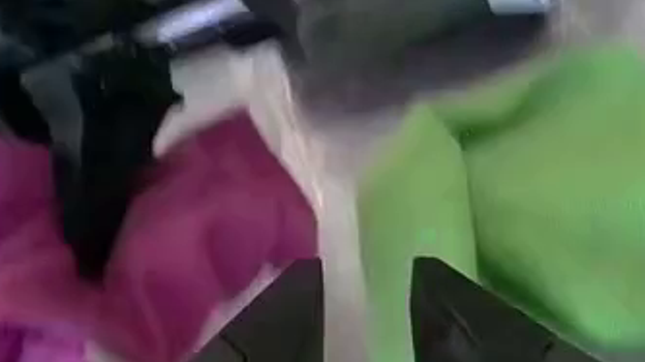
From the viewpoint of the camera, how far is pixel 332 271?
32.2 cm

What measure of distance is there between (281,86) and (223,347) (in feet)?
1.31

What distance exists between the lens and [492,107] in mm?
319

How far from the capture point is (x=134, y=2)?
8.10 inches

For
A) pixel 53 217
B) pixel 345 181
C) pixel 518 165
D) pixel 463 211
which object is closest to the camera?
pixel 53 217

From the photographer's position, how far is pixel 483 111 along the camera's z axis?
0.32 metres

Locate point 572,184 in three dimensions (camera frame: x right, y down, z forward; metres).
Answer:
(0.111, 0.002, 0.280)

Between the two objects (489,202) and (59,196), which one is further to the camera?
(489,202)

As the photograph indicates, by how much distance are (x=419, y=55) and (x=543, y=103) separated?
0.383 ft

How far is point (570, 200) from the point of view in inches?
10.84

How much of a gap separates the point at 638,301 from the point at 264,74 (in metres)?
0.32

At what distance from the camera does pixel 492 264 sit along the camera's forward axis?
26.6 centimetres

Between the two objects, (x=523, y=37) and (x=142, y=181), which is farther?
(x=523, y=37)

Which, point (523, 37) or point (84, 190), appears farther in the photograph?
point (523, 37)

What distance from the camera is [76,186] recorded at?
214mm

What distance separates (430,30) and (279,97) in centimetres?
12.0

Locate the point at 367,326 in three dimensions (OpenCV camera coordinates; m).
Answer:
(0.021, 0.067, 0.292)

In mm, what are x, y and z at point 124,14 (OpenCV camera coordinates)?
(-67, -56, 211)

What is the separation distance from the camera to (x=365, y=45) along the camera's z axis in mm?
387

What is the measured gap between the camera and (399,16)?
382mm

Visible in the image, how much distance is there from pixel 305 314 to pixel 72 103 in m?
0.16

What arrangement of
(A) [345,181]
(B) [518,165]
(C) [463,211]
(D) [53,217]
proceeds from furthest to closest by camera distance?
(A) [345,181] > (B) [518,165] > (C) [463,211] > (D) [53,217]
